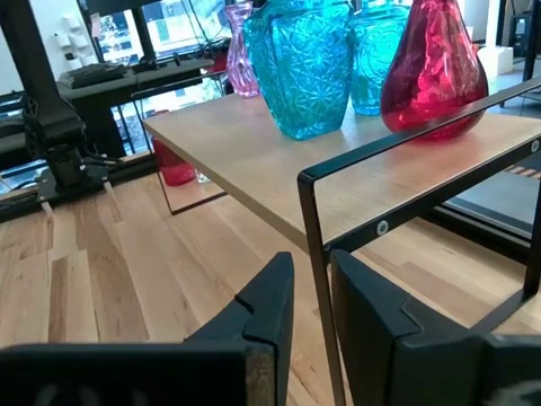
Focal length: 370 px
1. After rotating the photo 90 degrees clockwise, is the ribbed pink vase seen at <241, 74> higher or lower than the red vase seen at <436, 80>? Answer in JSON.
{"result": "higher"}
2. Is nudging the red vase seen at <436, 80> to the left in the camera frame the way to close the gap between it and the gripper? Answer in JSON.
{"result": "yes"}
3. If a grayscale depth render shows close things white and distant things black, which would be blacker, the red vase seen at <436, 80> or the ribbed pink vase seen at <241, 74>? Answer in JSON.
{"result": "the ribbed pink vase"}
